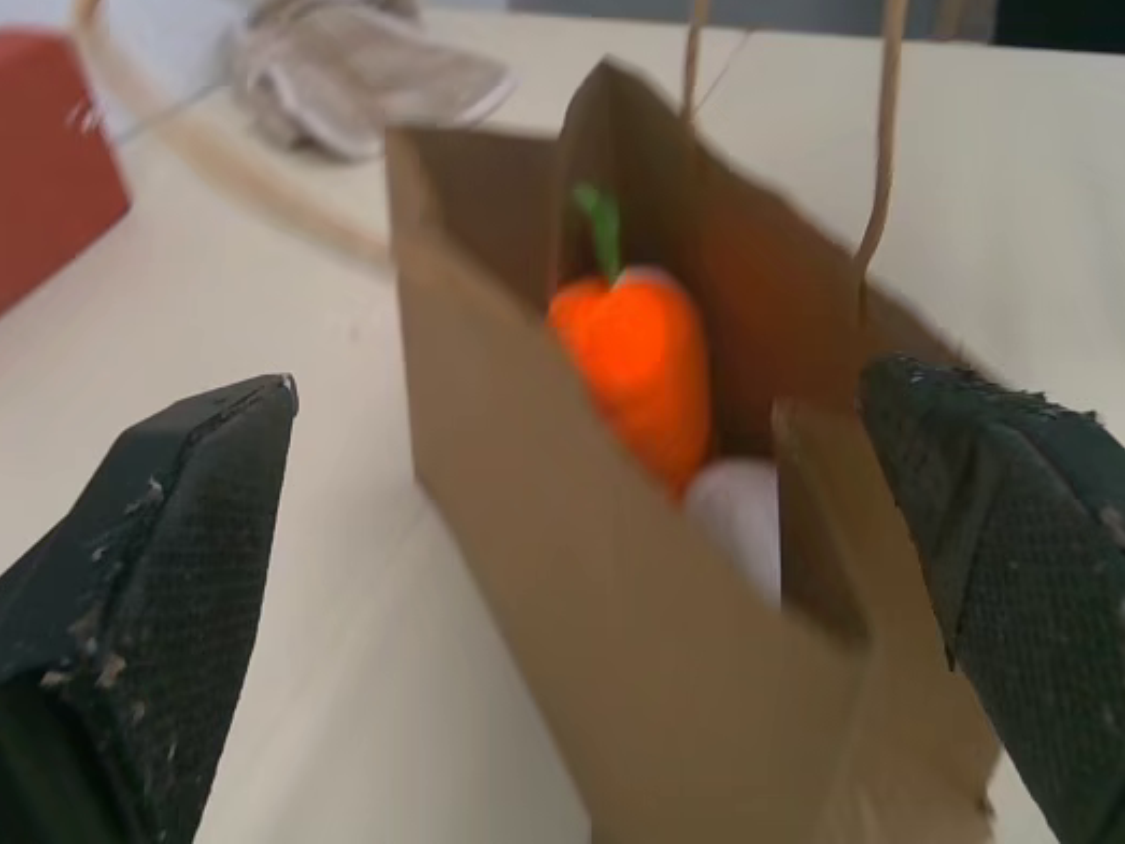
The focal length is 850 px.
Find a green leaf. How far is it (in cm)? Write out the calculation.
Pixel: (601, 207)
Edges: (588, 183), (621, 270)
Size in the image = sqrt((621 - 588)**2 + (270 - 183)**2) = 93 px
Actual size ~ 2.9 cm
Depth = focal length * actual size / size in the image = 850 * 2.9 / 93 = 26.5 cm
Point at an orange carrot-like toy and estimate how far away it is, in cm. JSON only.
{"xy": [631, 328], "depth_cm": 24.3}
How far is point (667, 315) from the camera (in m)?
0.247
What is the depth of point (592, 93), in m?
0.262
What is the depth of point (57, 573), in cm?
6.1
